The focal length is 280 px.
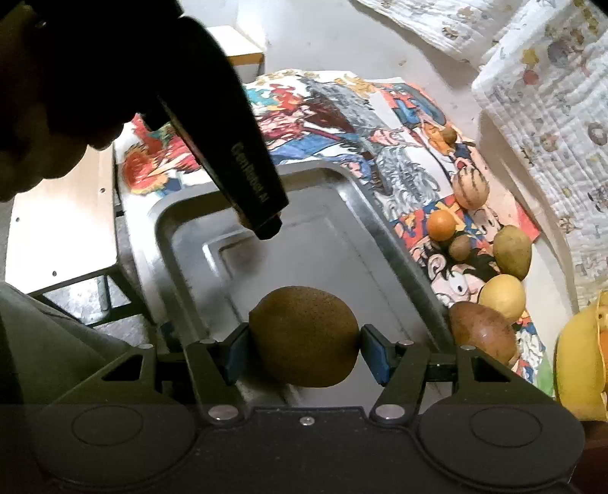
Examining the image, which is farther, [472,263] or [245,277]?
[472,263]

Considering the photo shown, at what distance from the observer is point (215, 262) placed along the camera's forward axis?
0.20 m

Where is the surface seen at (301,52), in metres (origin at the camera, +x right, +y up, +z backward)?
(-0.018, 0.612, -0.665)

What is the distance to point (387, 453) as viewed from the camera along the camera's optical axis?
0.140ft

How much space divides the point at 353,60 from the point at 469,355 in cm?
69.0

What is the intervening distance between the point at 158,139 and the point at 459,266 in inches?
13.53

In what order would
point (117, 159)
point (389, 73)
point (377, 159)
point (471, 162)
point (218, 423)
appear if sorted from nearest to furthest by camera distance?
point (218, 423) < point (117, 159) < point (377, 159) < point (471, 162) < point (389, 73)

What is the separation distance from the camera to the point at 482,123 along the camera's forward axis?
0.37 meters

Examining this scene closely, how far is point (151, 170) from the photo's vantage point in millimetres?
220

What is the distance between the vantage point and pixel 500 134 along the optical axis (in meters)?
0.34

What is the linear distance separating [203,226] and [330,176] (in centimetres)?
13.5

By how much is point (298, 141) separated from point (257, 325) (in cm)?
22.5

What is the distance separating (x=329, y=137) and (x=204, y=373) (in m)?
0.28

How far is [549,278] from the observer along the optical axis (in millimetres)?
356

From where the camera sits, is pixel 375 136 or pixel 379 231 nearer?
pixel 379 231

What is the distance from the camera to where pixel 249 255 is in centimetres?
21.6

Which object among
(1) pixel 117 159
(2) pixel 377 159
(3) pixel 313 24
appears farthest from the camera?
(3) pixel 313 24

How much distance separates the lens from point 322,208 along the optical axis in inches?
10.21

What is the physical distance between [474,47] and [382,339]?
49.2cm

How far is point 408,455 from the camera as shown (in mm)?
42

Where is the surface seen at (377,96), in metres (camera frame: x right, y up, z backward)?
(0.106, 0.252, -0.371)

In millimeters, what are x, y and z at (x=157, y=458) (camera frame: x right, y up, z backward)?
(-27, -36, -37)
